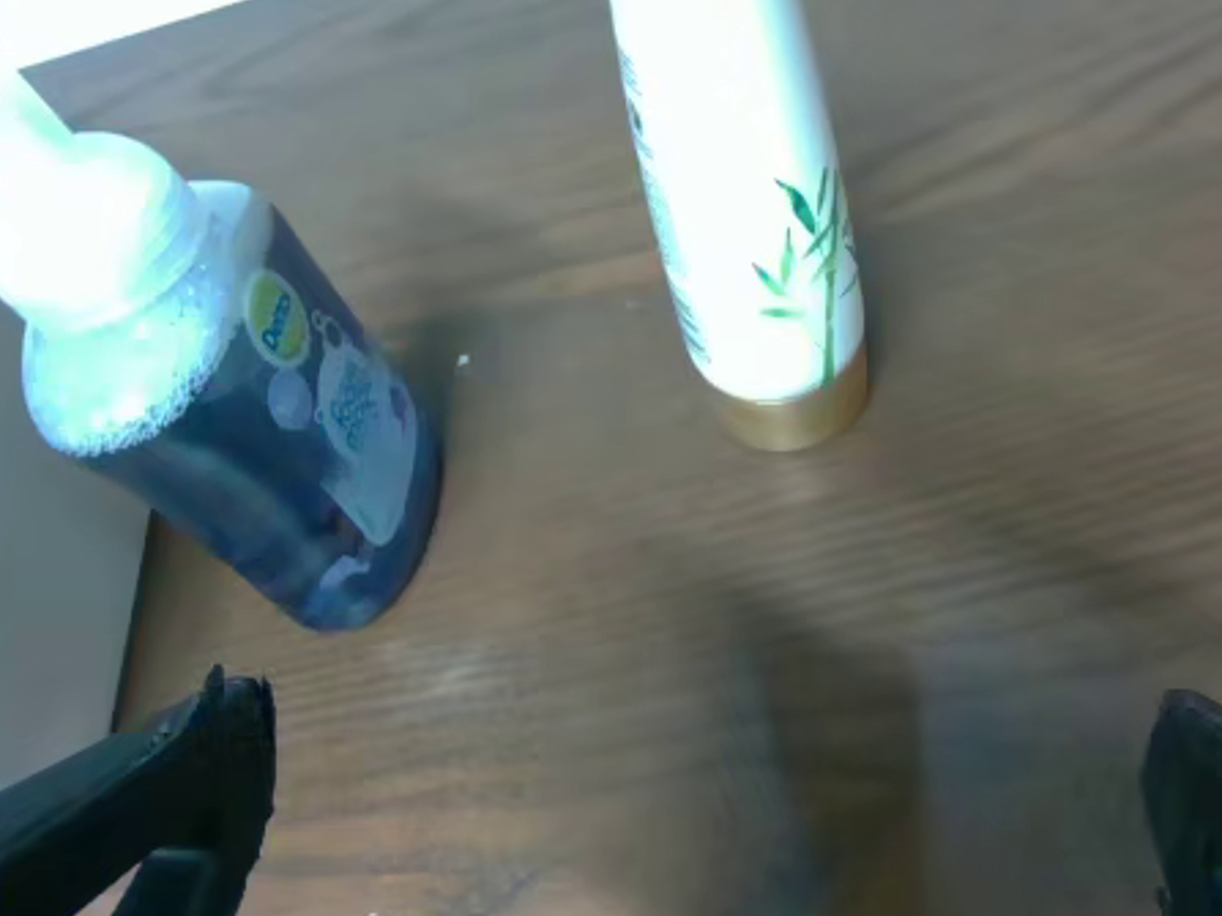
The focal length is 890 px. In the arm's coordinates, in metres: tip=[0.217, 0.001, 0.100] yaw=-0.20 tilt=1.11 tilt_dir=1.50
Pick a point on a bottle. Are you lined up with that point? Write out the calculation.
Bottle: pixel (728, 121)
Where the gripper would land, going straight down: below the picture
Offset right in the picture ≈ 0.004 m
Offset up in the picture ≈ 0.123 m
Picture right, in the arm's axes = (cos(yaw), sin(yaw)) = (cos(-0.20), sin(-0.20)) = (0.980, -0.199)
Picture up, in the arm's axes = (-sin(yaw), cos(yaw)) = (0.199, 0.980)
Move = offset right * picture right + offset up * picture up = 0.004 * (0.980, -0.199) + 0.123 * (0.199, 0.980) = (0.028, 0.120) m
Target = tip + move = (0.217, 0.001) + (0.028, 0.120) = (0.245, 0.121) m
Distance to move = sqrt(0.028^2 + 0.120^2) = 0.123 m
Lined up (within 0.02 m)? 0.123 >= 0.02, so no
